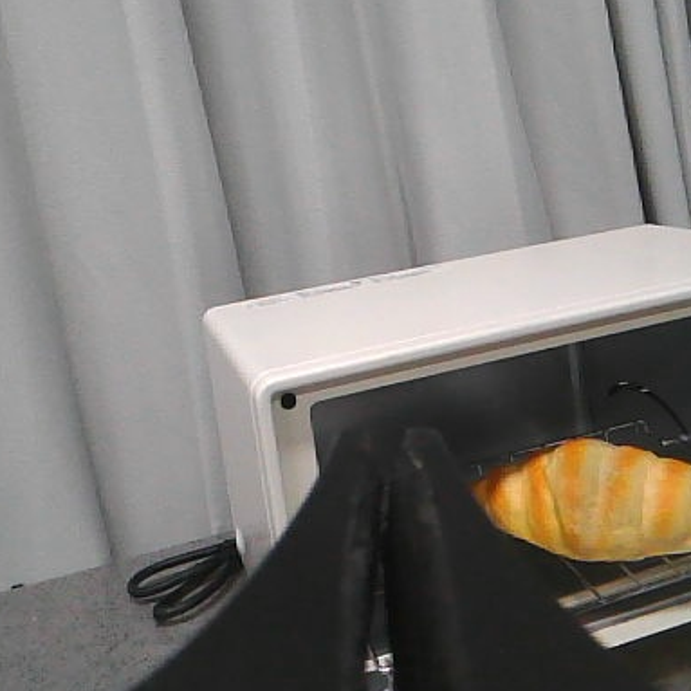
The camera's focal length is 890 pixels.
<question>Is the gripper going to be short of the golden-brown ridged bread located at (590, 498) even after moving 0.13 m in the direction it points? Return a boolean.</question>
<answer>True</answer>
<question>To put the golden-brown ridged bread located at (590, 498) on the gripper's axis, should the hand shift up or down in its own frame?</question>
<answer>down</answer>
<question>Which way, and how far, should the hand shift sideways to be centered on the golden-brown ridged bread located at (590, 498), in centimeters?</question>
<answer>10.9 to the right</answer>
